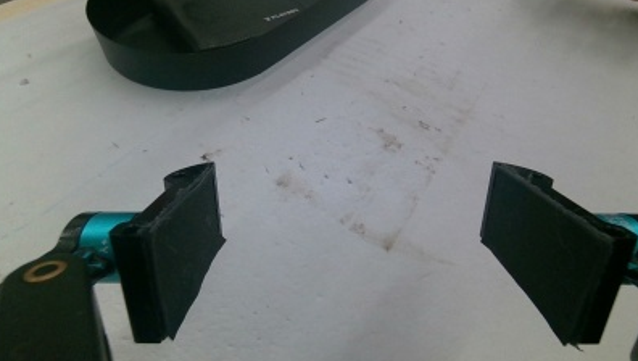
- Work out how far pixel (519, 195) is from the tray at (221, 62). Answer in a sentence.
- The segment joining pixel (519, 195) and the tray at (221, 62) has a length of 210 mm.
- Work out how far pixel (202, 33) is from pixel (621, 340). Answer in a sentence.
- The segment joining pixel (202, 33) and pixel (621, 340) has a length of 314 mm.
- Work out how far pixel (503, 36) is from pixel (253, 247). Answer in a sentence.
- The segment joining pixel (503, 36) and pixel (253, 247) has a length of 300 mm.
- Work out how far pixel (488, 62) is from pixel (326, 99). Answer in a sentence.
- The segment joining pixel (488, 62) and pixel (326, 99) has a length of 150 mm.
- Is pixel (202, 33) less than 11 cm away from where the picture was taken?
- No.
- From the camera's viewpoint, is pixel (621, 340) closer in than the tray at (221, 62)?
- Yes.
